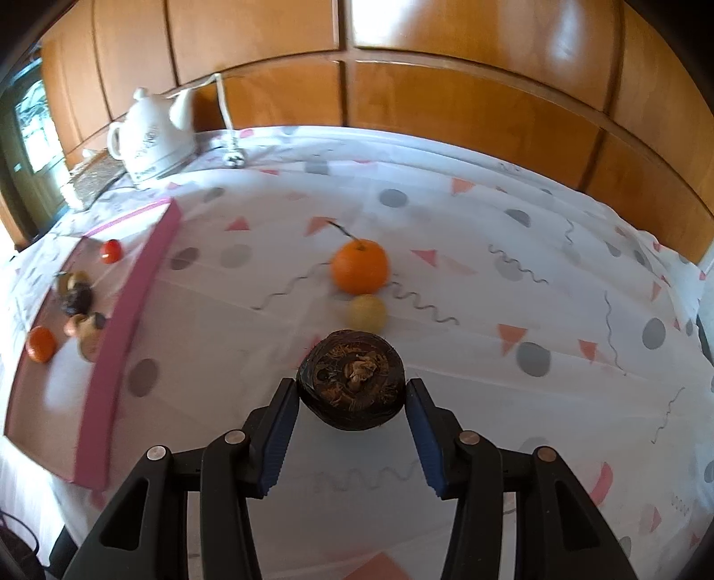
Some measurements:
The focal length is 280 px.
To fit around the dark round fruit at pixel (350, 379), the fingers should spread 4 cm.
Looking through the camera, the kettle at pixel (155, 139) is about 30 cm away.
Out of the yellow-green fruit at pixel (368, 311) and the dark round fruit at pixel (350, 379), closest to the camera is the dark round fruit.
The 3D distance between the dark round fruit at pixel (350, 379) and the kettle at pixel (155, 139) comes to 49 cm.
